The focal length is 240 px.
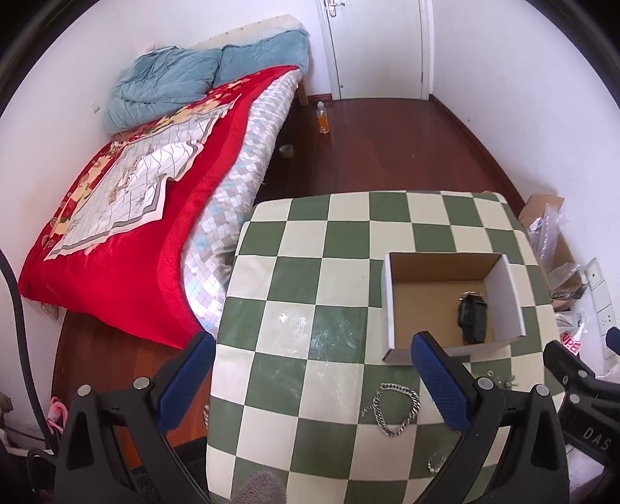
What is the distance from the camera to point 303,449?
0.740 feet

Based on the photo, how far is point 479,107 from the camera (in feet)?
3.168

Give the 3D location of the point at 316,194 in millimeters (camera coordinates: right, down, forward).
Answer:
(23, -325, 1096)

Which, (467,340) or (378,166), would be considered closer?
(467,340)

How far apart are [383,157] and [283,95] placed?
631 mm

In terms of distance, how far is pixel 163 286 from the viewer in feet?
1.178

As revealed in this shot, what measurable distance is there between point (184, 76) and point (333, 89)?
1277 millimetres

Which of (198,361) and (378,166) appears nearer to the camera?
(198,361)

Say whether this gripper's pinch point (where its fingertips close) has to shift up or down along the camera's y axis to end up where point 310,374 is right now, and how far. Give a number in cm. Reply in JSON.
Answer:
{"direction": "down", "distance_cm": 10.7}

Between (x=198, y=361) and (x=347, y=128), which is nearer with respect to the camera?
(x=198, y=361)

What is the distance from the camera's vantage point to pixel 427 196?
40.8 cm

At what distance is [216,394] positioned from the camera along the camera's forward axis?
0.276 meters

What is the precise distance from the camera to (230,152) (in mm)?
572

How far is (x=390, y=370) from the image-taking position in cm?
26.4

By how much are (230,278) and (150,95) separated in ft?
5.608

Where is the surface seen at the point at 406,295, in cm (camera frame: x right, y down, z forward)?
(13.2, 4.6, 31.3)

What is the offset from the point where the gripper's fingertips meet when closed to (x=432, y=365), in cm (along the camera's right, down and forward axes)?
(5.1, 0.8, -4.6)

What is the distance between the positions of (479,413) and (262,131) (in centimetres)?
83.0

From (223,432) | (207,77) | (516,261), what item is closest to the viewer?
(223,432)

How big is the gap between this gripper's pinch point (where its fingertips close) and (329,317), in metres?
0.193

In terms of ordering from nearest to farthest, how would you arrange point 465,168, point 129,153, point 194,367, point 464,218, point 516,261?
point 194,367 < point 516,261 < point 464,218 < point 129,153 < point 465,168

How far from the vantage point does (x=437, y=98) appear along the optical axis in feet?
4.950

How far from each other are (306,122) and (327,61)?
675 mm

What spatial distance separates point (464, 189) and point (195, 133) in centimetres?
123.3

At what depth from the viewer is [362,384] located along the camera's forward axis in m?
0.261

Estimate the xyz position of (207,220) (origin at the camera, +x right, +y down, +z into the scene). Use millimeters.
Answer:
(-206, -83, 434)

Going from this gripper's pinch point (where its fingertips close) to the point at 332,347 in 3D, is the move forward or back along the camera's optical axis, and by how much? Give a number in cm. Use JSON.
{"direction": "forward", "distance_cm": 16.4}
